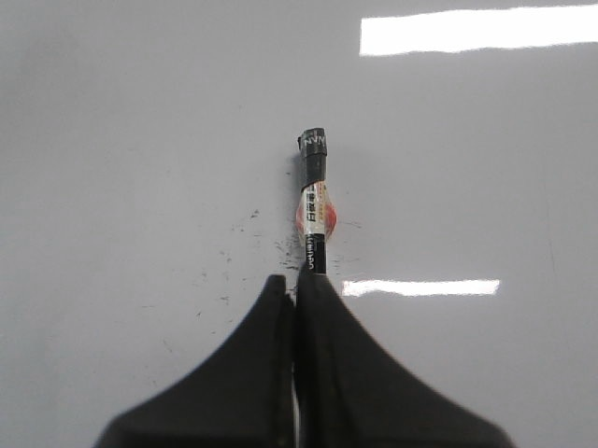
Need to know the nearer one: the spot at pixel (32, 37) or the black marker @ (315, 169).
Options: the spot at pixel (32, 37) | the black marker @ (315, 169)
the black marker @ (315, 169)

